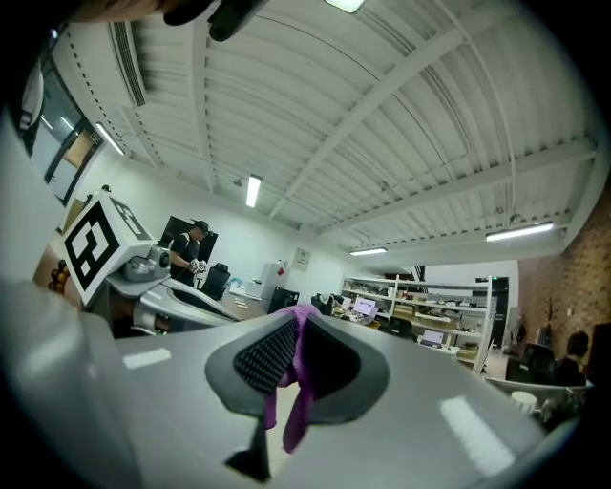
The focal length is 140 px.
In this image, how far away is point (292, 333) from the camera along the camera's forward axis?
91 millimetres

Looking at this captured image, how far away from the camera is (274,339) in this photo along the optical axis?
0.073 meters
